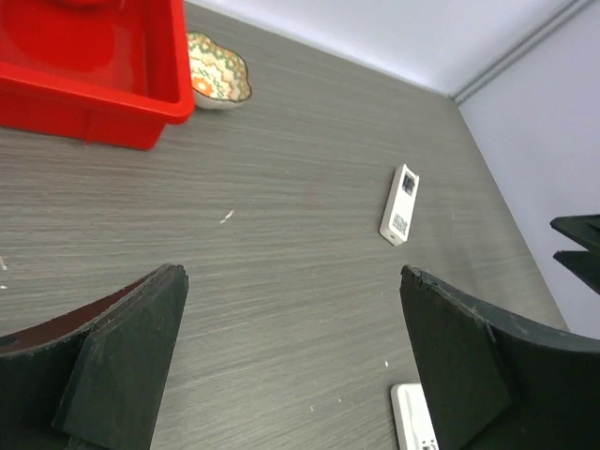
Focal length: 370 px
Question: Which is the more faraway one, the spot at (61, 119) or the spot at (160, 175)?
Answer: The spot at (160, 175) is more distant.

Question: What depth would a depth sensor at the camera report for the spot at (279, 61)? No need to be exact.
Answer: It's 553 millimeters away.

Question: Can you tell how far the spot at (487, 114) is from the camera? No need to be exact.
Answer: About 870 millimeters.

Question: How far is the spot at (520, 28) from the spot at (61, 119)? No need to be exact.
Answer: They're about 877 millimeters apart.

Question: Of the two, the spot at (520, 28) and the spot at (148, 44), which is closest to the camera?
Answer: Pretty sure it's the spot at (148, 44).

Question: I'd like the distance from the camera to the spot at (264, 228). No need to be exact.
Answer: It's 398 millimeters away.

